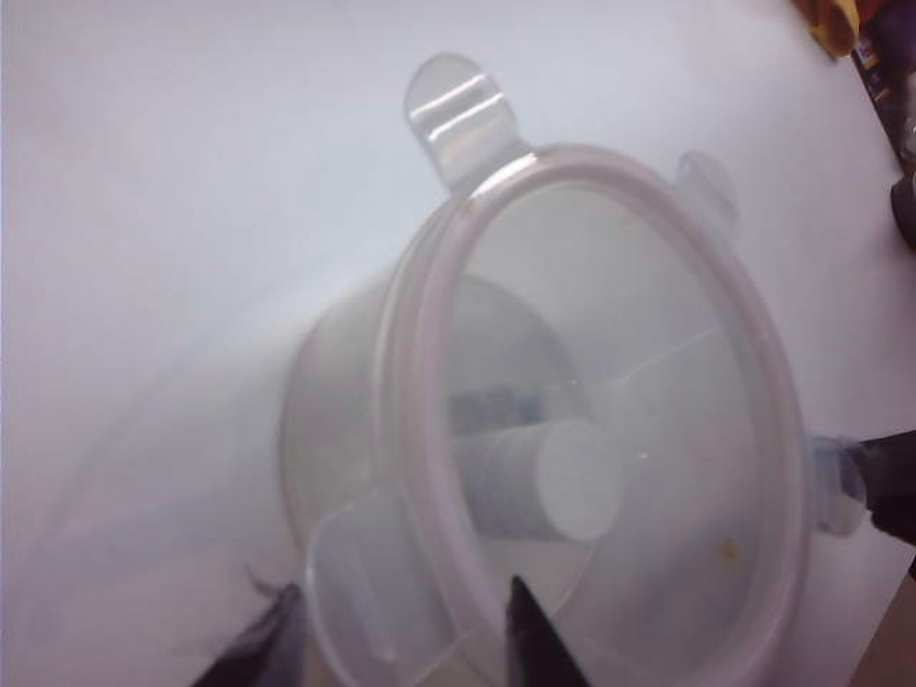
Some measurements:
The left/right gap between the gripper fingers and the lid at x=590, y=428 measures 1.6 inches to the right.
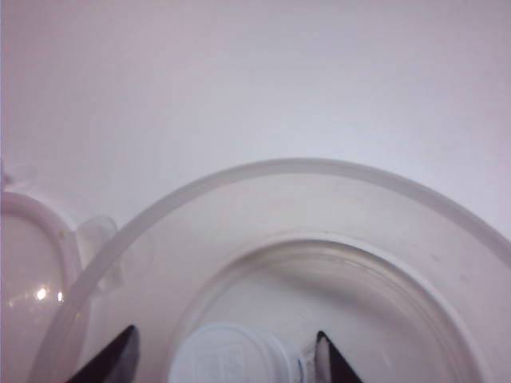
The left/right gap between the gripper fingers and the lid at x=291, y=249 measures 0.9 inches to the right.
